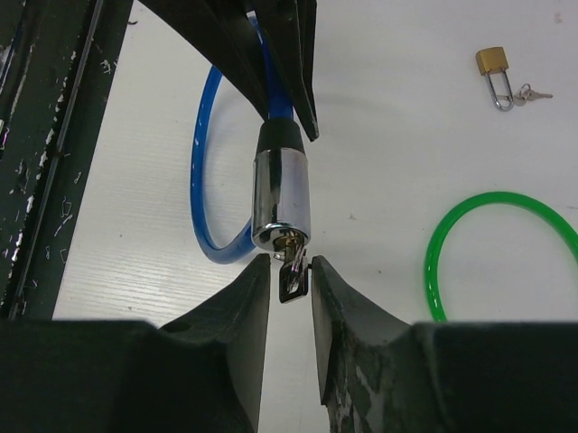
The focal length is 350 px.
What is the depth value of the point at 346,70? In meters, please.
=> About 0.388 meters.
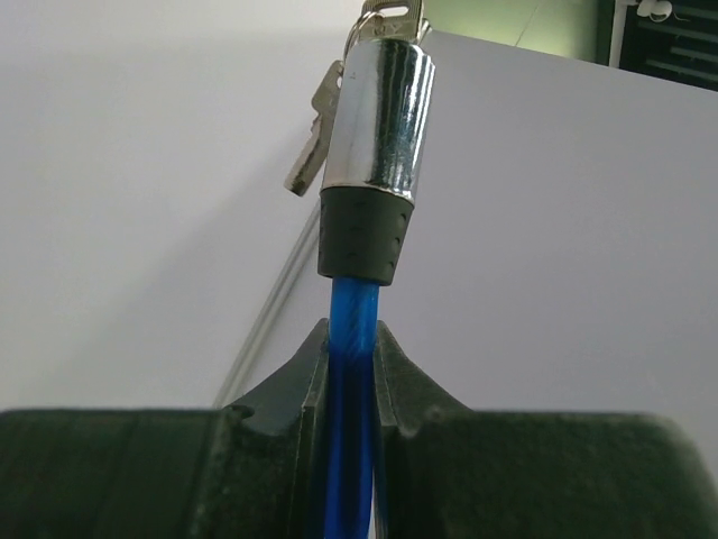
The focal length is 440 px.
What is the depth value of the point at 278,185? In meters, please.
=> About 0.749 meters.
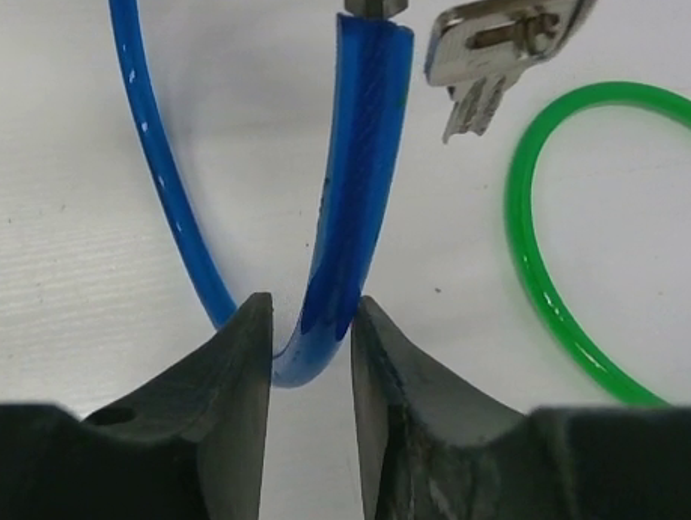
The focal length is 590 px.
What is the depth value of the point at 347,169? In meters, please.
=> About 0.108 meters.
